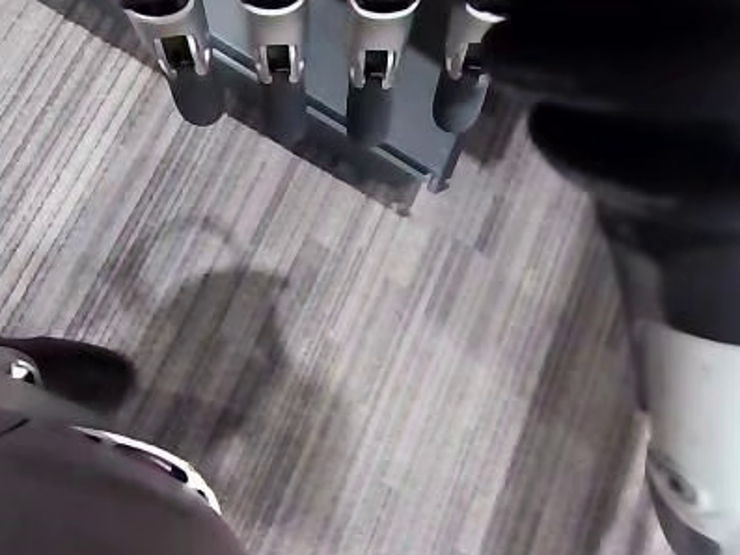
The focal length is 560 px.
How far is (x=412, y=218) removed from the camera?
2.211 feet

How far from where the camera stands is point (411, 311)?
663mm

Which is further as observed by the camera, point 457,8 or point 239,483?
point 239,483

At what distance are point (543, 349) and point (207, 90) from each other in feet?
2.12

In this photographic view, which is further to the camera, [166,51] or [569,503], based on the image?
[569,503]

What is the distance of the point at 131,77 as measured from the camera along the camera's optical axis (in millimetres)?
569

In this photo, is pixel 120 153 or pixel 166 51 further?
pixel 120 153

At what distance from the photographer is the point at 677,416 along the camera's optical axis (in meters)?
0.09

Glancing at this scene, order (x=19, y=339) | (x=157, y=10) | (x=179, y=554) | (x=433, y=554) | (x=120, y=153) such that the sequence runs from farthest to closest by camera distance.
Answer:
1. (x=433, y=554)
2. (x=120, y=153)
3. (x=19, y=339)
4. (x=179, y=554)
5. (x=157, y=10)

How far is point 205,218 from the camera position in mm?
586

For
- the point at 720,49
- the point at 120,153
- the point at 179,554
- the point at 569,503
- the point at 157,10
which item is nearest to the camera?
the point at 720,49

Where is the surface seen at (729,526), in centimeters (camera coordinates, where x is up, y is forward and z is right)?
(-4.4, 10.3, 6.3)

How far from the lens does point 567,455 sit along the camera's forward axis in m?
0.72

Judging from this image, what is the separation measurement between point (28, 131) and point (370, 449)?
0.48m

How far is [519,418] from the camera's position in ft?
2.30

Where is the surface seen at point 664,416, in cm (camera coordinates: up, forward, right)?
(-2.2, 9.4, 4.8)

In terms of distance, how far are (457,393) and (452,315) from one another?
0.303 feet

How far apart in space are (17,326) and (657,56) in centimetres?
58.9

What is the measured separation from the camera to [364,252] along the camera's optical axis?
64.8cm

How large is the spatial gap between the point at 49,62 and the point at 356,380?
452mm

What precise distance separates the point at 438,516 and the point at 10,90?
2.069 ft

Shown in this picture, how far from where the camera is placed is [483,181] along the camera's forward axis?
0.71 m

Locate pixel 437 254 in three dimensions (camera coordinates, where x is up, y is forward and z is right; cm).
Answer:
(2.8, 68.2, 8.0)
